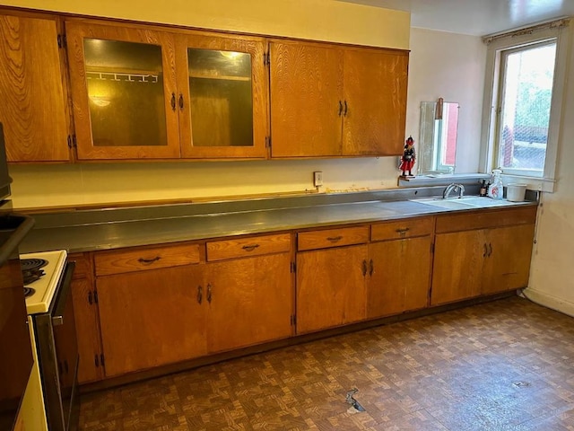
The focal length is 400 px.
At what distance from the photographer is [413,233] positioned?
9.75 feet

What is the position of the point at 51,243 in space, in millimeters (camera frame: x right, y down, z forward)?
(-1232, 148, 2104)

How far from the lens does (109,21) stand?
85.7 inches

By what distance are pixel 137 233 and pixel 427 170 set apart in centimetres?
257

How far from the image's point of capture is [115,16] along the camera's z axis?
229 centimetres

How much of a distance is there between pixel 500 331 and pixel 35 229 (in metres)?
3.20

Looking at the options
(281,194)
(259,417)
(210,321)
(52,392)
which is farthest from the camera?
(281,194)

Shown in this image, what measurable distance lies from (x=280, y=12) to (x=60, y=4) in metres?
1.31

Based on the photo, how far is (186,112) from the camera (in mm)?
2414

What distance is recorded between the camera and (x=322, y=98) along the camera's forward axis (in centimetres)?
278

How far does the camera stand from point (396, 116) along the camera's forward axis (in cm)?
306

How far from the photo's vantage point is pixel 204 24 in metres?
2.50

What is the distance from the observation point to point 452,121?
12.2ft

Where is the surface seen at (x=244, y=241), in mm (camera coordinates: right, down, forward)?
(-258, 160, 2430)

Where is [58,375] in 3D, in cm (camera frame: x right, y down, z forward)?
(-82, 58, 145)

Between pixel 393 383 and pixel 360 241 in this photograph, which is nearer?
pixel 393 383

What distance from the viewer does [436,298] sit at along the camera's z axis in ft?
10.4

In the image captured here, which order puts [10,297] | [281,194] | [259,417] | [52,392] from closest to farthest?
[10,297]
[52,392]
[259,417]
[281,194]

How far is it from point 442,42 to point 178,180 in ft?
8.59

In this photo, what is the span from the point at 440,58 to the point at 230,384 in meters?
3.18

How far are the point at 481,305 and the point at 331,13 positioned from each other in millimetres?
2638

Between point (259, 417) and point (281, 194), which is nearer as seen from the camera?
point (259, 417)

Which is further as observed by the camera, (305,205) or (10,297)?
(305,205)
